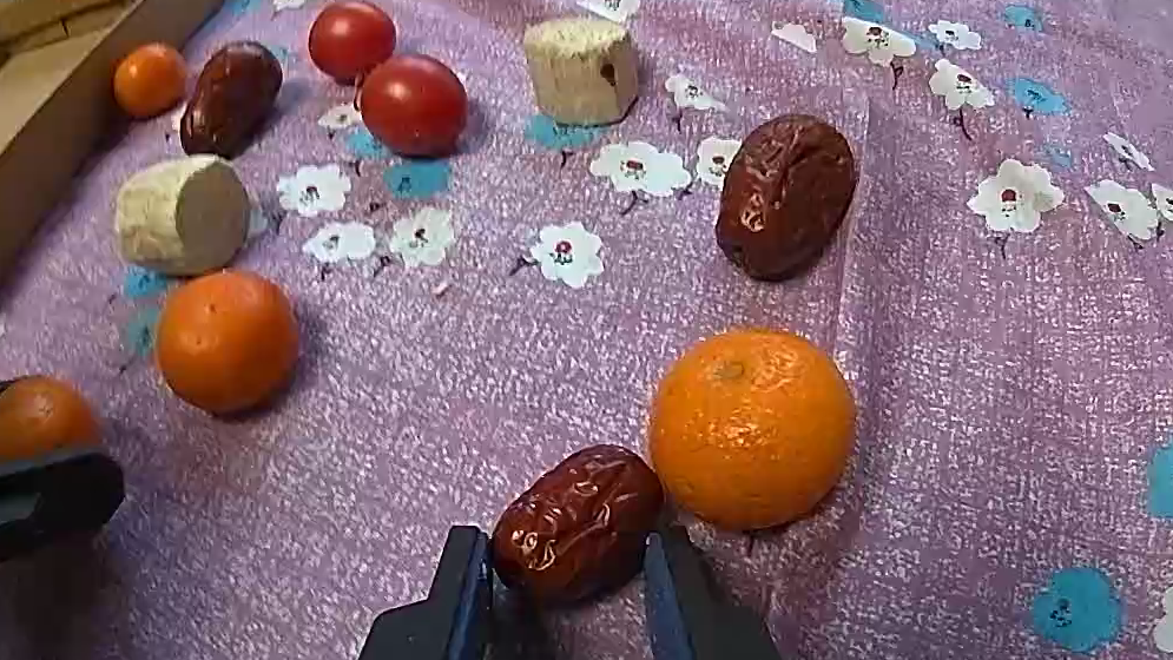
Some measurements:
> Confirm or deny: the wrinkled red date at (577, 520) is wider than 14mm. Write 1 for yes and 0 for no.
1
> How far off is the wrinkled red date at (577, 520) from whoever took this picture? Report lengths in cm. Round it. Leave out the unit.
12
